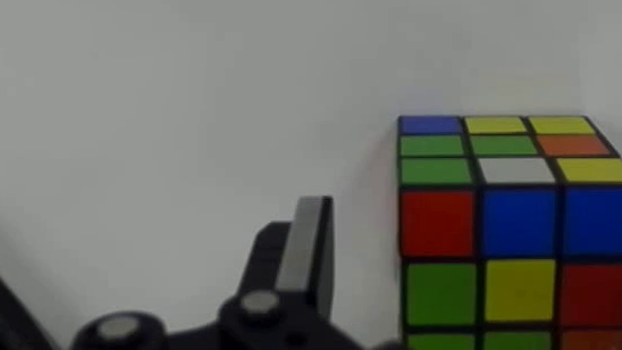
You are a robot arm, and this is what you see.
From where the picture was taken, the surface at x=76, y=59 is about 21.8 cm away.
Comparing how far the surface at x=127, y=165 and the surface at x=555, y=205 are from the camera, the nearer is the surface at x=555, y=205.
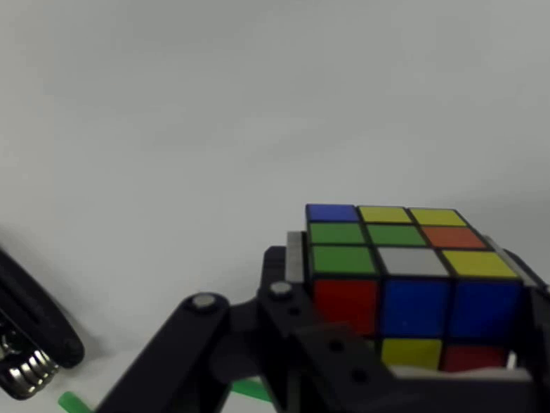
From where the picture was taken, the cube located at x=413, y=263 is about 13.0 cm away.
Comparing how far the surface at x=24, y=155 and the surface at x=315, y=370 are from the camera, the nearer is the surface at x=315, y=370.
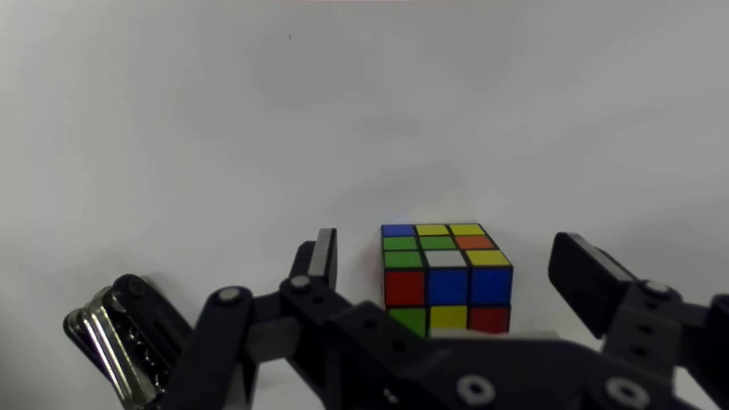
From where the picture was taken, the dark multitool located at x=136, y=336 is about 20.8 cm away.
Comparing how far the surface at x=553, y=273 and the surface at x=147, y=159 are from the camera, the nearer is the surface at x=553, y=273.
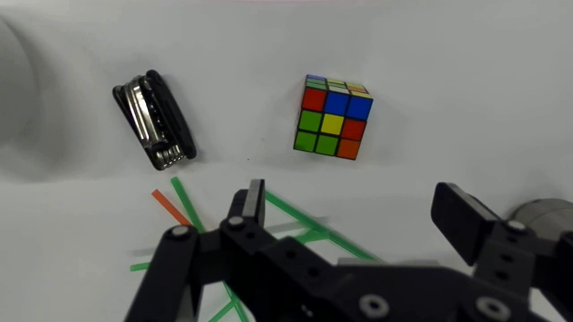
From where the picture was taken, the black multi-tool located at x=155, y=118 is about 28.1 cm away.
Comparing how far the surface at x=230, y=300 and the cube located at x=333, y=120 are from the camera, the nearer is the cube located at x=333, y=120.
